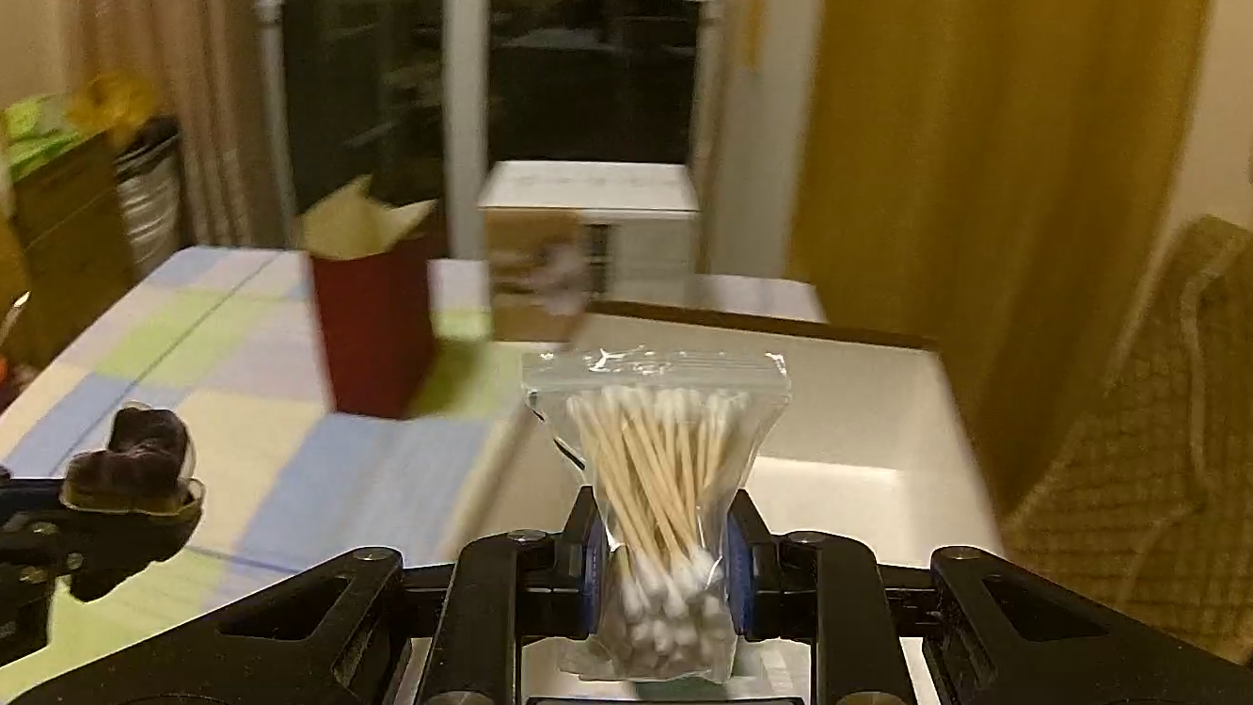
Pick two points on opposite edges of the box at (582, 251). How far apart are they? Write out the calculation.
Real size ≈ 18.1 cm
Edges: (486, 251), (695, 251)
Size in pixels = 695 - 486 = 209 px
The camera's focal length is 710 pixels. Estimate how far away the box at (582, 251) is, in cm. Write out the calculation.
Depth = focal length · real size / size in pixels = 710 · 18.1 / 209 = 61.5 cm
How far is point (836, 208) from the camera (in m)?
0.752
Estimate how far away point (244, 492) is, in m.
0.439
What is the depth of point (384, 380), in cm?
51.2
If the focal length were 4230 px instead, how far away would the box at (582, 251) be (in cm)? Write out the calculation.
Depth = focal length · real size / size in pixels = 4230 · 18.1 / 209 = 366.3 cm
